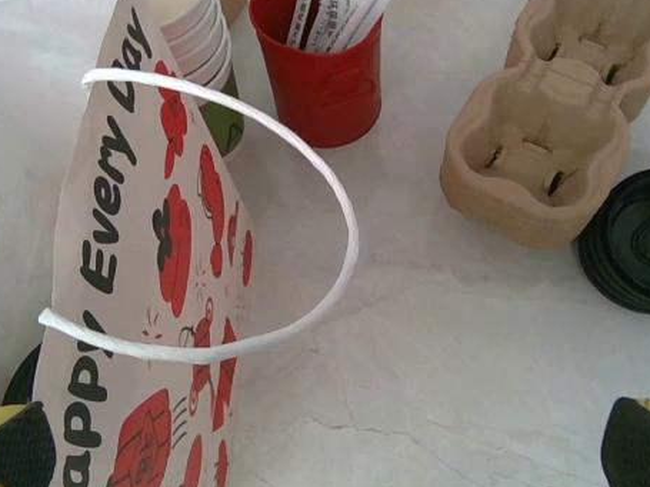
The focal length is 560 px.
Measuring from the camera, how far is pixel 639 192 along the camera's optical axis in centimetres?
37.4

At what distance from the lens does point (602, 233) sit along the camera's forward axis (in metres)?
0.371

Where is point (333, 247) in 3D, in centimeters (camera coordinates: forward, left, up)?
(43.7, -0.7, -0.3)

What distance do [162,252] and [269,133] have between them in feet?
0.904

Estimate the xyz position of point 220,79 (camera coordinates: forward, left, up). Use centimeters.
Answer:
(37.7, 7.1, 11.2)

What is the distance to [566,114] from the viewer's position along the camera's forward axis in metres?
0.378

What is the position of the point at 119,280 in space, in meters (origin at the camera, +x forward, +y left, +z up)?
(0.190, 0.070, -0.012)

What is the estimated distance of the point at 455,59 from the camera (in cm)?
49.9

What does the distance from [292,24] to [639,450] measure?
1.331 feet

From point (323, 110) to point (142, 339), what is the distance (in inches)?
10.39

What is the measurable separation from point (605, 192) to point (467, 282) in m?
0.117

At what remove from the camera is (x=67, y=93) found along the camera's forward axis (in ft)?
0.908

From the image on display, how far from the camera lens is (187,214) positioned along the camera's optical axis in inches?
10.36

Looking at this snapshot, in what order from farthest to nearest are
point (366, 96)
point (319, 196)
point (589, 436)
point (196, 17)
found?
point (319, 196), point (366, 96), point (589, 436), point (196, 17)

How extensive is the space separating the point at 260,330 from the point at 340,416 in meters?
0.084

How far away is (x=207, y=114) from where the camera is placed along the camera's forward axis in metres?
0.398

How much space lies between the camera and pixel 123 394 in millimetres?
190

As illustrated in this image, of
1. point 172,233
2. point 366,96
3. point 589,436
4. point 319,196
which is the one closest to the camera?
point 172,233

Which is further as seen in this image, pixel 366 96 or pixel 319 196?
pixel 319 196

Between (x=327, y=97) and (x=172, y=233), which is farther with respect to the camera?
(x=327, y=97)

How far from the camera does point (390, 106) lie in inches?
19.09

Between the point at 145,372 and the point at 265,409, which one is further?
the point at 265,409

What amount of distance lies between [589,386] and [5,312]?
36.9 centimetres
